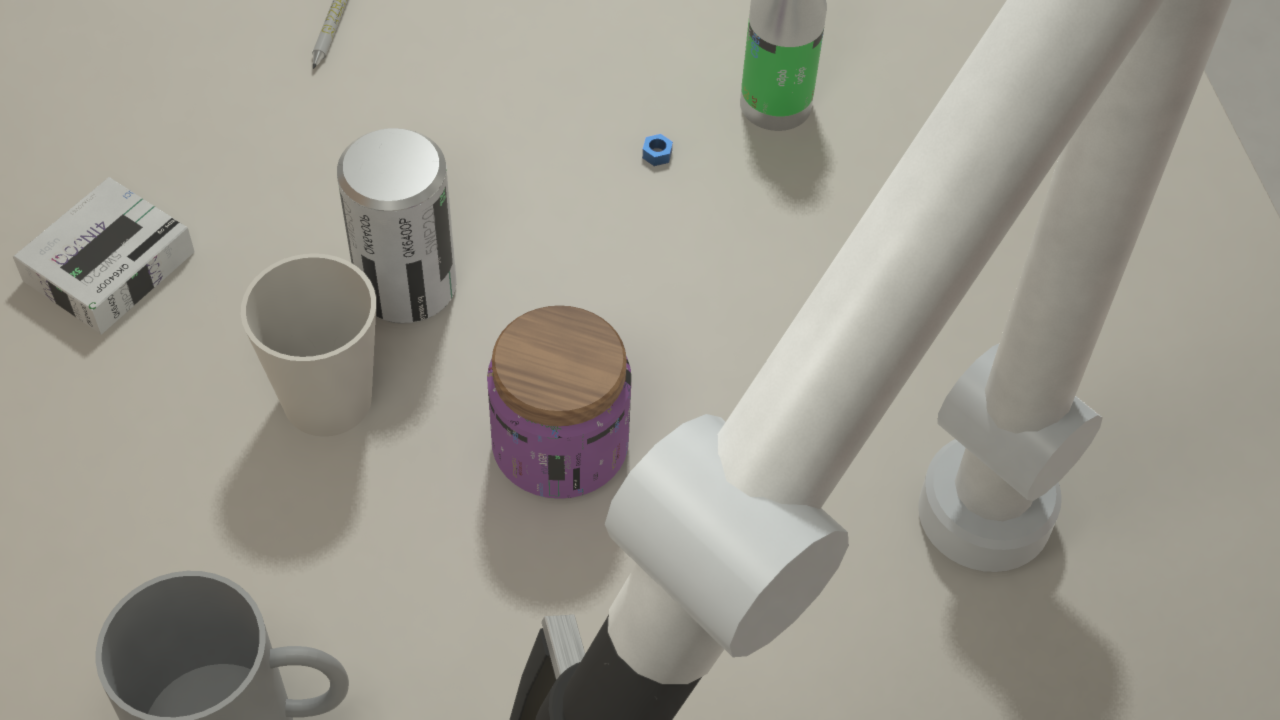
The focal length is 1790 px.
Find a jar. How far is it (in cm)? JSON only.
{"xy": [559, 401], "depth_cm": 102.2}
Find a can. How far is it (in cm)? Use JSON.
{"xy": [399, 221], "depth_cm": 107.7}
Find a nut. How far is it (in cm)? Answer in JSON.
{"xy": [659, 144], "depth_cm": 125.6}
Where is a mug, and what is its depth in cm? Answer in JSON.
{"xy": [202, 655], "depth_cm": 100.9}
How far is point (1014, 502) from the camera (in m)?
1.037
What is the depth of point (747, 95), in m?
1.262
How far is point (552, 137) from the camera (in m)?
1.263
